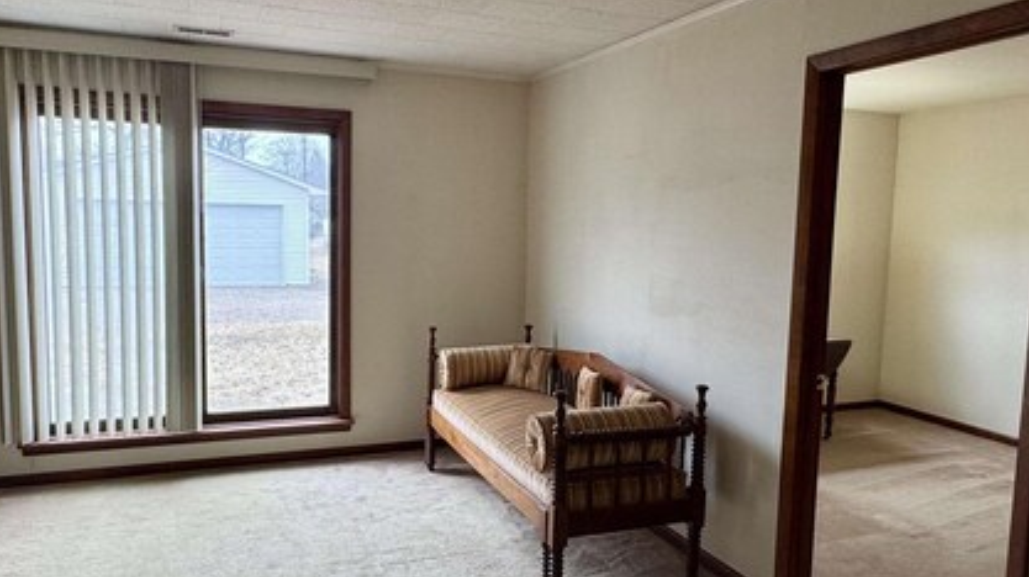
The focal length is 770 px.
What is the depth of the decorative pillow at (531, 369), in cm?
457.4
